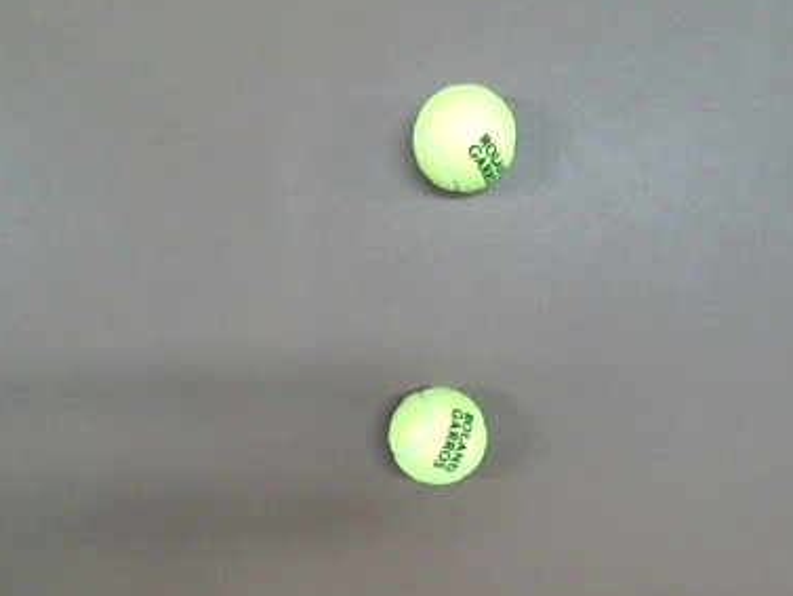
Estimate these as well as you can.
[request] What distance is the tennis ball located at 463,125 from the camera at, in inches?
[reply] 20.3
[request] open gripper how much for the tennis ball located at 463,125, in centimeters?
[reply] 6.6
